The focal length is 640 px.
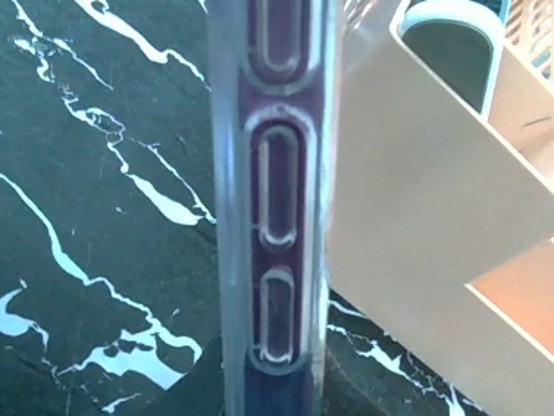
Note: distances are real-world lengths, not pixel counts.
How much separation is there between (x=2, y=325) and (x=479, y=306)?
15.7 cm

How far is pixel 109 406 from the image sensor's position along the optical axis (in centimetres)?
16.7

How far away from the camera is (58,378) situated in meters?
0.164

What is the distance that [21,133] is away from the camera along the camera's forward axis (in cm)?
19.8

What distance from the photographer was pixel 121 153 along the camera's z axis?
0.217m

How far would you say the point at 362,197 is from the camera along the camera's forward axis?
0.214 m

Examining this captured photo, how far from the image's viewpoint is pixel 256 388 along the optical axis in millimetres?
71

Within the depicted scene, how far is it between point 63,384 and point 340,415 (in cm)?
10.2

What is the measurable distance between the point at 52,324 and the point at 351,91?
4.24 inches

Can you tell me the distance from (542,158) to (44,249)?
6.90 inches

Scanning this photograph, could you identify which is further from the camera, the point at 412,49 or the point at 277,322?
the point at 412,49

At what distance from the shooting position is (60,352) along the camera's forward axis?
16.8cm

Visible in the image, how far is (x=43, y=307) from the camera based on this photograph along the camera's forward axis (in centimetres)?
17.1

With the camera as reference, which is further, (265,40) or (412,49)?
(412,49)

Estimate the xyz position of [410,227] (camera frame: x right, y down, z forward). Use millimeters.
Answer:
(45, 7, 214)

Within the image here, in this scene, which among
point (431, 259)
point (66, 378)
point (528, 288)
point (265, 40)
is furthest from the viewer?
point (528, 288)

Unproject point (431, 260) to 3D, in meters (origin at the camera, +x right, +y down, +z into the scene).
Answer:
(0.054, 0.019, 0.220)

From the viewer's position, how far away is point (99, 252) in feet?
0.628

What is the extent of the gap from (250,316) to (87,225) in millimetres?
138

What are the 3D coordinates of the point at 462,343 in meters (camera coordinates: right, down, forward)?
(0.071, 0.052, 0.240)

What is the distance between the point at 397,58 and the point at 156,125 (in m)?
0.095

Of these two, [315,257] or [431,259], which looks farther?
[431,259]

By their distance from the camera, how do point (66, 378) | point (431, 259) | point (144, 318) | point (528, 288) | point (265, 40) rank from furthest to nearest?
point (528, 288) > point (431, 259) > point (144, 318) > point (66, 378) > point (265, 40)
